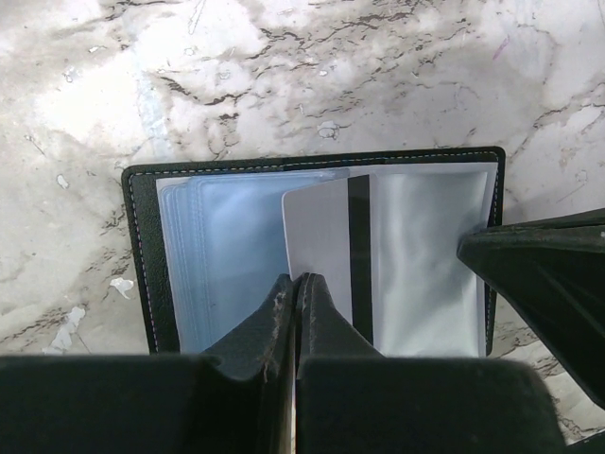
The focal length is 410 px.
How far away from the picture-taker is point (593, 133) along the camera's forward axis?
7.38 inches

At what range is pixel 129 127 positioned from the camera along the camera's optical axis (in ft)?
0.49

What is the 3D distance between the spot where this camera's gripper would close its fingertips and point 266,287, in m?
0.03

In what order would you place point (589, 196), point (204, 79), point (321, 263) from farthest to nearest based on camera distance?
point (589, 196) → point (321, 263) → point (204, 79)

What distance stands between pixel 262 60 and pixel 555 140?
0.14 metres

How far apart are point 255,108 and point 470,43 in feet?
0.30

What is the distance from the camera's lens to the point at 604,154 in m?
0.19

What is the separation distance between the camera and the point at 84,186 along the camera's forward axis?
0.15m

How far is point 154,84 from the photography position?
14.8cm

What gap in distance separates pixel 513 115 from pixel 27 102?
0.19 metres

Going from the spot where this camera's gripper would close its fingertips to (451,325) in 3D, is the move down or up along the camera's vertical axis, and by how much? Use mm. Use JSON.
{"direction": "down", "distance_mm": 28}

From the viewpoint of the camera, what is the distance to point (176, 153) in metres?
0.15

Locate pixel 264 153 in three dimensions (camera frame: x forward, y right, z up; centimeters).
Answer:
(16.1, -1.5, 2.8)

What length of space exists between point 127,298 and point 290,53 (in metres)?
0.11

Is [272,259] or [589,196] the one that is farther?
[589,196]

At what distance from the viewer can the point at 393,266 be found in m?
0.18

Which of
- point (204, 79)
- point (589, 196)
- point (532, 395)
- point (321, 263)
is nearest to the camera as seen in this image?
point (532, 395)

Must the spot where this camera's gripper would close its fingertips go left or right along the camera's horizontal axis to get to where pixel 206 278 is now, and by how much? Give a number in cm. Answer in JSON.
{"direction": "left", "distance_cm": 3.8}

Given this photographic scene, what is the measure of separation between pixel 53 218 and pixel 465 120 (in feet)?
0.55

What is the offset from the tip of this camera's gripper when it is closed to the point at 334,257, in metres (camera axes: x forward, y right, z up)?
(0.024, 0.013, 0.008)

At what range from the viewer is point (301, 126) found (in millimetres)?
161

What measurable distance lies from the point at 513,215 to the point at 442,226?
0.04 meters

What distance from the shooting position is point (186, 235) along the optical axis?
16.0 cm

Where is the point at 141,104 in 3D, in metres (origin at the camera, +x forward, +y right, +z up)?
(0.148, -0.057, 0.043)

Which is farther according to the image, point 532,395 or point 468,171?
point 468,171

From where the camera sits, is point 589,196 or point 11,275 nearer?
point 11,275

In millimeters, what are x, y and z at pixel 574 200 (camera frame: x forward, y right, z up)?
(194, 134, 13)
